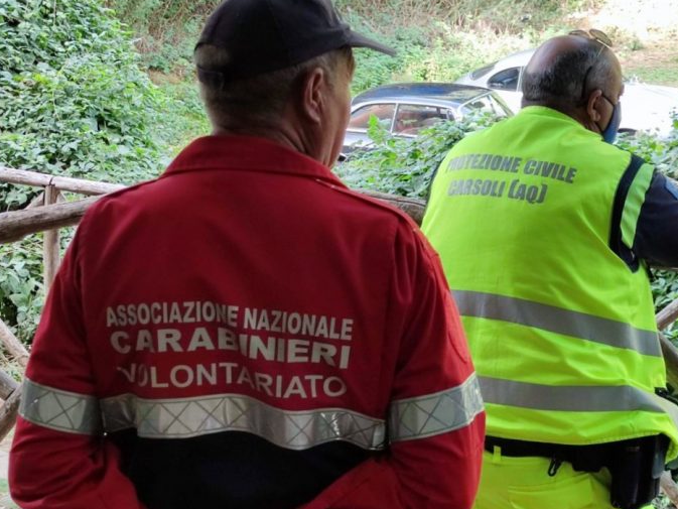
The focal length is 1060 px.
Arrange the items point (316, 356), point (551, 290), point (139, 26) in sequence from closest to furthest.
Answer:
1. point (316, 356)
2. point (551, 290)
3. point (139, 26)

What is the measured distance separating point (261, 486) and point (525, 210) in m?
0.95

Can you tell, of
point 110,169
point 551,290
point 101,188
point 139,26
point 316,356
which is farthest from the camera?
point 139,26

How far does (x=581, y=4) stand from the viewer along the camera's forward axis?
21208 millimetres

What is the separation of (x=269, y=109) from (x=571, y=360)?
95 centimetres

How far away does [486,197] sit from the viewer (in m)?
2.24

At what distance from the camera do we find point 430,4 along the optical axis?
20.8m

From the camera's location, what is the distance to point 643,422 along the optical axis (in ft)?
7.03

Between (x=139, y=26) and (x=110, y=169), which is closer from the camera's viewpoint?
(x=110, y=169)

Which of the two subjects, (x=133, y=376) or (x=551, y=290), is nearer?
(x=133, y=376)

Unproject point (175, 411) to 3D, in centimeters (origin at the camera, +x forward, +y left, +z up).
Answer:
(144, 22, -22)

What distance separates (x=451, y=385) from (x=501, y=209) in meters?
0.85

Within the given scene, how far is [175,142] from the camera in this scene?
12.4 metres

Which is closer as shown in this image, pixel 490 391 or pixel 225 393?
pixel 225 393

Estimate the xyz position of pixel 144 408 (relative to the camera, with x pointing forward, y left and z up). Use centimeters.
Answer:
(146, 27, -21)

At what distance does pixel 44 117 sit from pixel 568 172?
8216 mm

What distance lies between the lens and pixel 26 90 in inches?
396

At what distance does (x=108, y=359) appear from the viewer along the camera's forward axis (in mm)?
1474

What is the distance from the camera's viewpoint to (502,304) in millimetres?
2167

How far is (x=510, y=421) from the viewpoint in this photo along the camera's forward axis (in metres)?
2.16

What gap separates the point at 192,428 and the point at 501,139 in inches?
44.1

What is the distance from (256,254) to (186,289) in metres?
0.11

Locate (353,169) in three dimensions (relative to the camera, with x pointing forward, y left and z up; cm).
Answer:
(791, -10, 63)
